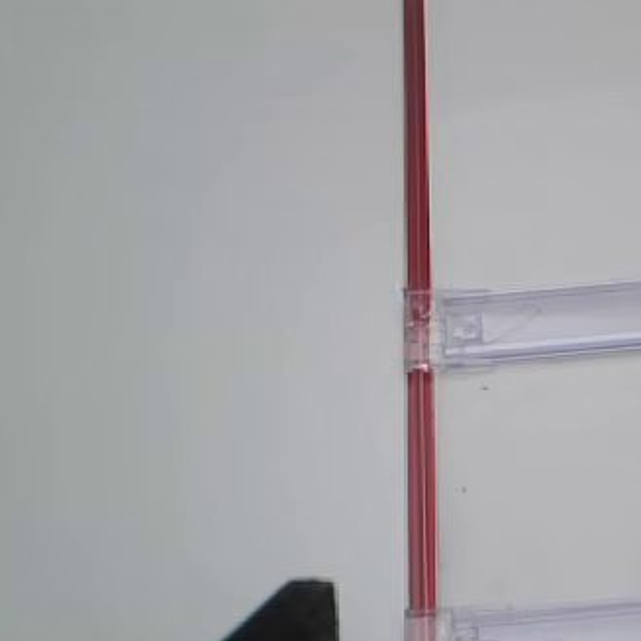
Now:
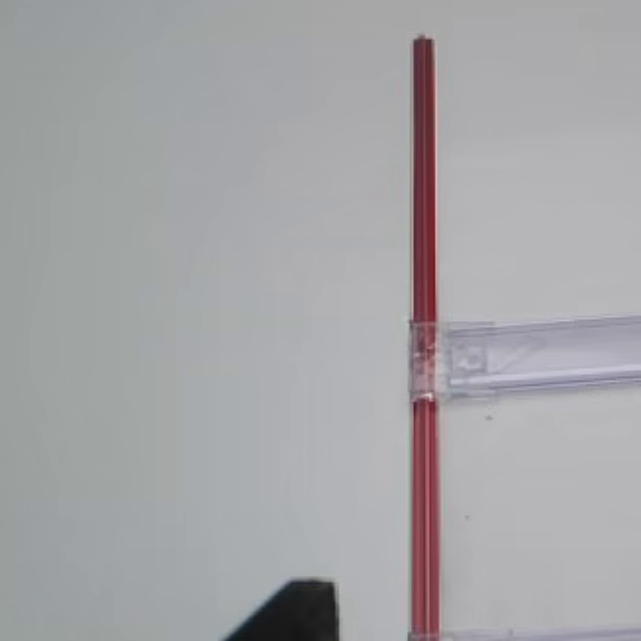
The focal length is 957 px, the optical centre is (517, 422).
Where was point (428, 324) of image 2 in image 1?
[422, 292]
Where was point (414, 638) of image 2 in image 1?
[412, 613]
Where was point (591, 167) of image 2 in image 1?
[587, 127]
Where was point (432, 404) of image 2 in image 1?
[426, 375]
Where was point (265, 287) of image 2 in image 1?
[255, 255]
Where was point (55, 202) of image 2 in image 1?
[38, 169]
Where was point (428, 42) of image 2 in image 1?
out of view
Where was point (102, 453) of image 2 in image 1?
[92, 428]
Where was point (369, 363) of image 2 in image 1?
[362, 333]
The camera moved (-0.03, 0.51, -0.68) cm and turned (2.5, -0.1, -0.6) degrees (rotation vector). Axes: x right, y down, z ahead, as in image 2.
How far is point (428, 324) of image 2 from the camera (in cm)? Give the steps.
Match in image 1: (422, 292)
Lens distortion: small
Without the rotation = (422, 292) rotated by (-2.5, 0.1, 0.6) degrees = (425, 333)
Shift in y = 333 - 324 = 9 px, too small to triangulate
Depth: about 42.0 cm
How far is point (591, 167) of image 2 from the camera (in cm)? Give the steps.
Match in image 1: (587, 127)
Lens distortion: small
Without the rotation = (587, 127) rotated by (-2.5, 0.1, 0.6) degrees = (591, 173)
Shift in y = 173 - 167 = 6 px, too small to triangulate
Depth: about 46.9 cm
